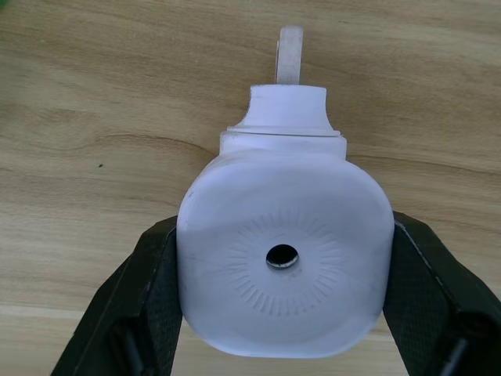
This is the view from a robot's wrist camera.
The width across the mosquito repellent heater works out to 5 cm.
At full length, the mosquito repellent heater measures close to 9 cm.
